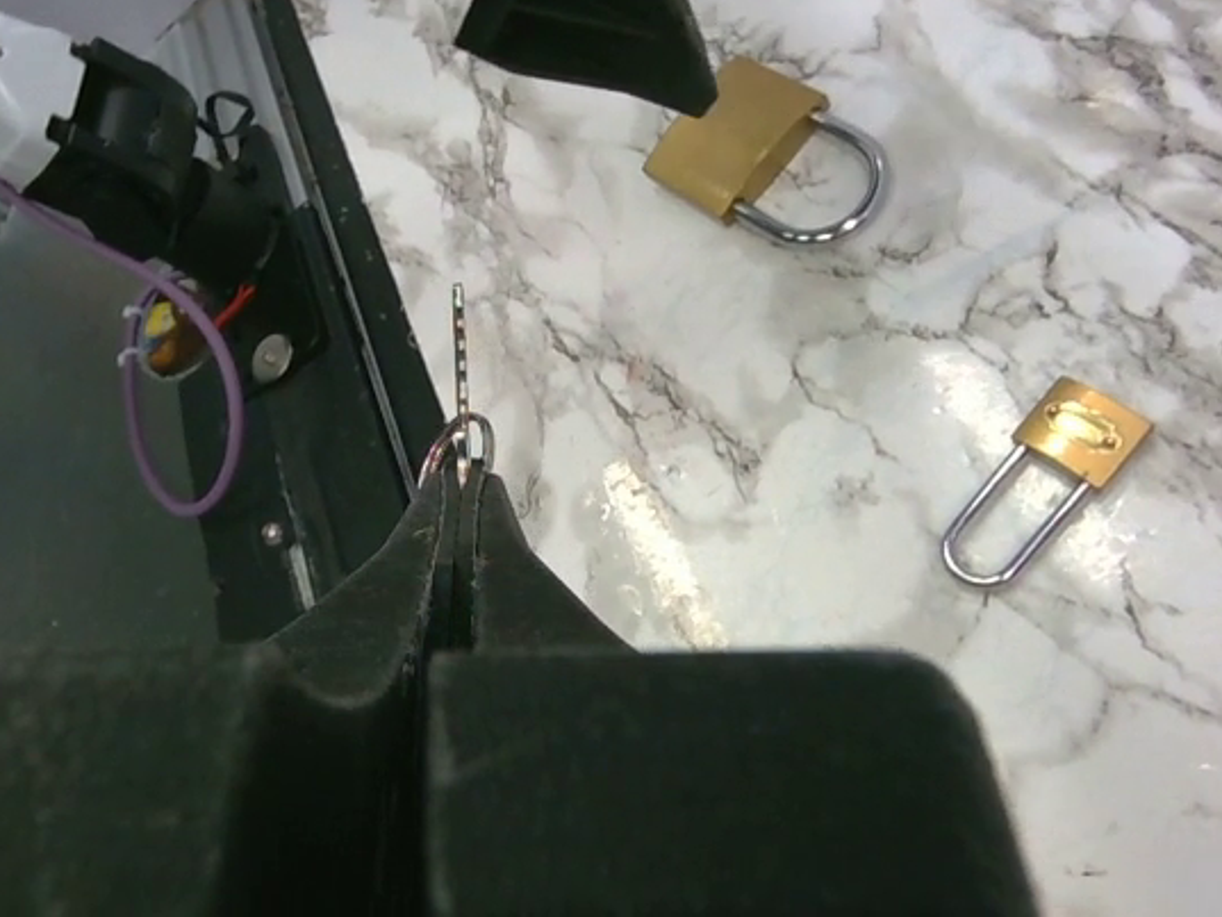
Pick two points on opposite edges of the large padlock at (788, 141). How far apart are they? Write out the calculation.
Actual span ≈ 6.2 cm
Opposite edges: (739, 220), (820, 91)
Apparent span = sqrt((820 - 739)^2 + (220 - 91)^2) = 152 px
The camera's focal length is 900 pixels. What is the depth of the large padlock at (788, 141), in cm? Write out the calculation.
Distance = focal length * actual span / apparent span = 900 * 6.2 / 152 = 36.7 cm
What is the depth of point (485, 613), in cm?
8.7
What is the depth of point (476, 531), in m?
0.114
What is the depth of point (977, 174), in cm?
33.6
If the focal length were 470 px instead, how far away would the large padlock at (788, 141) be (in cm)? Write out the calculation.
Distance = focal length * actual span / apparent span = 470 * 6.2 / 152 = 19.2 cm
